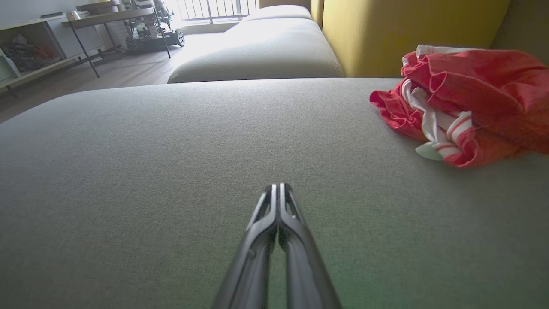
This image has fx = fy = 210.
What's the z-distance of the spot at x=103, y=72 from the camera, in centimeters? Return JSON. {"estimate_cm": 191.1}
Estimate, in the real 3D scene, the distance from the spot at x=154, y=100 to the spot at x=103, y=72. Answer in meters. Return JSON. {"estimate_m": 2.139}
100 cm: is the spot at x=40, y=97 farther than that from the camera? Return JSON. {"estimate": true}
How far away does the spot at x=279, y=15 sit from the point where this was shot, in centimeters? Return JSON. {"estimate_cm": 137.7}
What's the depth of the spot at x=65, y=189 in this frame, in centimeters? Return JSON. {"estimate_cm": 23.0}
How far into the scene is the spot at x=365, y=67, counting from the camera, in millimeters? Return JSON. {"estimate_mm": 548}
